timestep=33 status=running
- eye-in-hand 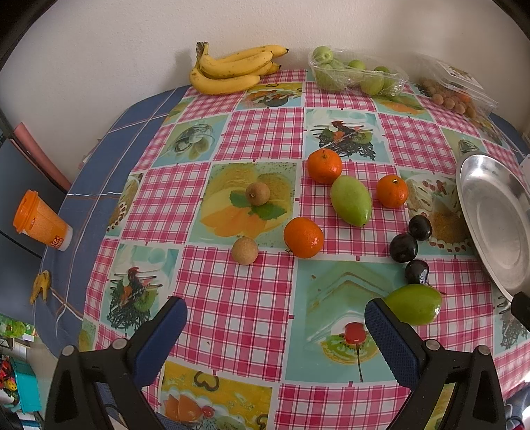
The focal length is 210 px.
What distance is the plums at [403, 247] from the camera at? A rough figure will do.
16 cm or so.
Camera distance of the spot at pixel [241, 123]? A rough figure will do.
I'd say 32 cm.
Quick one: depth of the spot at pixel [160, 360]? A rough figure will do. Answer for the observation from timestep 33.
7 cm from the camera.
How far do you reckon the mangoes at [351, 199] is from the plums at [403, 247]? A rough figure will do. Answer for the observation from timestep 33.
roughly 7 cm
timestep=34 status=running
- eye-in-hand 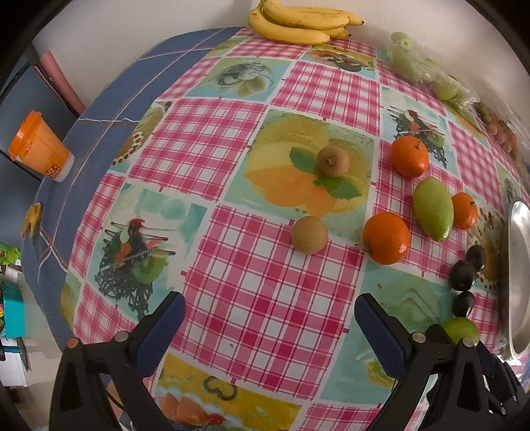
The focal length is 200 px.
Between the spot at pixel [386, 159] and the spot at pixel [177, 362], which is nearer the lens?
Pretty sure it's the spot at pixel [177, 362].
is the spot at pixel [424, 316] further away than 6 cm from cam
Yep
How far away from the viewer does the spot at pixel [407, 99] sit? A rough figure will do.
I'd estimate 19 cm.
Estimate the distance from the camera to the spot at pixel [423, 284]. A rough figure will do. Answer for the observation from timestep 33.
15 cm or so.
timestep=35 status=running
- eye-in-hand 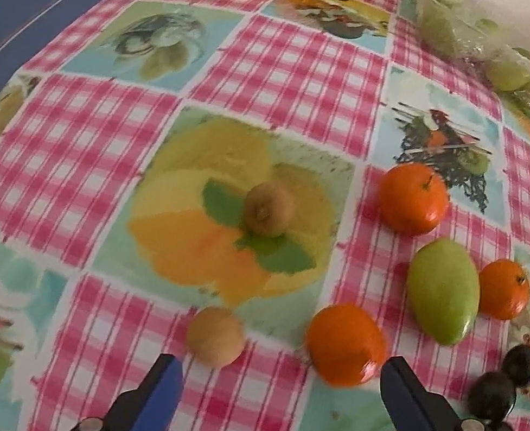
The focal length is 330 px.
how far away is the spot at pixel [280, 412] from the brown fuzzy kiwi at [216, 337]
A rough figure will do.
Approximately 5 cm.
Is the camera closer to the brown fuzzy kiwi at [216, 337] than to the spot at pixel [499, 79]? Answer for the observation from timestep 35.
Yep
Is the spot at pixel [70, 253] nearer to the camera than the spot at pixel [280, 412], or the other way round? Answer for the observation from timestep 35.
The closer one is the spot at pixel [280, 412].
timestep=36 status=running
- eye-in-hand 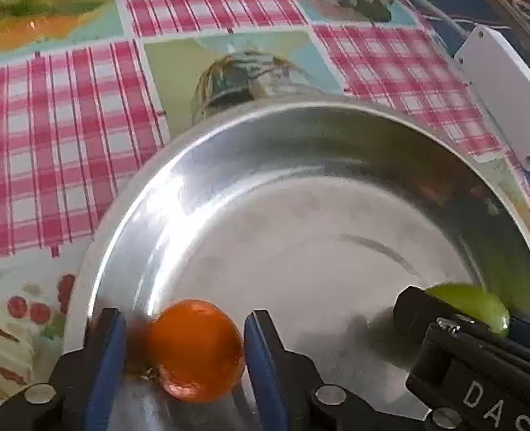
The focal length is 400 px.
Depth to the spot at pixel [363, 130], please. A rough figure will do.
Close to 19 cm.
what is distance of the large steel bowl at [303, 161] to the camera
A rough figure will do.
I'd estimate 19 cm.
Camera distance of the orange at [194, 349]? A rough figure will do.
11 cm.
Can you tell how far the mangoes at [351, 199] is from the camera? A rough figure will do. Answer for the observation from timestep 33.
18 cm or so.
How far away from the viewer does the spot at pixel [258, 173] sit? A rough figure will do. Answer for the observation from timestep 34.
Maybe 16 cm.
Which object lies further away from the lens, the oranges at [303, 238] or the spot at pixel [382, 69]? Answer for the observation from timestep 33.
Probably the spot at pixel [382, 69].
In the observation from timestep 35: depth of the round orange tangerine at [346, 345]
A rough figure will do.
Estimated at 12 cm.
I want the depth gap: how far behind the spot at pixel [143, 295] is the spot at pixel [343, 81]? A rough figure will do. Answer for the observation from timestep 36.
by 9 cm
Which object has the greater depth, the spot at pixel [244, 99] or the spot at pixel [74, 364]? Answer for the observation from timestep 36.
It's the spot at pixel [244, 99].
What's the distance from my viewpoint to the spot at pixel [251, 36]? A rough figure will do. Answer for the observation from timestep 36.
About 24 cm from the camera.
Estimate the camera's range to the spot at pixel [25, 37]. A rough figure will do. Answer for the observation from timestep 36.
I'd say 20 cm.
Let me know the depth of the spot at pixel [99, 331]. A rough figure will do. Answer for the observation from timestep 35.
The spot at pixel [99, 331] sits about 14 cm away.
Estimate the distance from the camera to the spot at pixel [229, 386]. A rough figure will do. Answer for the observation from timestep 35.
13 cm, roughly.
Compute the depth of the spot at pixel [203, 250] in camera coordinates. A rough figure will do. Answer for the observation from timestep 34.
It's about 15 cm away.
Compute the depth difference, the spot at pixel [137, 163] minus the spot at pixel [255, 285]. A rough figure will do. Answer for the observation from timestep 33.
Roughly 14 cm farther from the camera.
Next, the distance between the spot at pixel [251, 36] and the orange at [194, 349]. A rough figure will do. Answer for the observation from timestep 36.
It comes to 20 cm.
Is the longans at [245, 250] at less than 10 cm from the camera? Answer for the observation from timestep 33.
Nope
